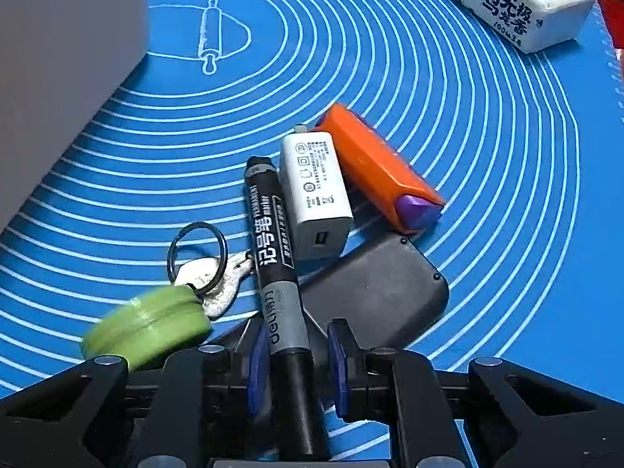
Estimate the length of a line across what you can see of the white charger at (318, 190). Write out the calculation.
True size: about 2.5 cm
Edges: (285, 197), (344, 186)
Size in pixels = sqrt((344 - 285)^2 + (197 - 186)^2) = 60 px
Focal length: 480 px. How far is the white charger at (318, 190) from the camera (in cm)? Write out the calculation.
Depth = focal length * true size / size in pixels = 480 * 2.5 / 60 = 20.0 cm
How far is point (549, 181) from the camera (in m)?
0.26
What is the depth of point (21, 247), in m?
0.20
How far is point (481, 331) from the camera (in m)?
0.20
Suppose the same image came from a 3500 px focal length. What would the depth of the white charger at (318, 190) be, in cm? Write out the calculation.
Depth = focal length * true size / size in pixels = 3500 * 2.5 / 60 = 145.8 cm
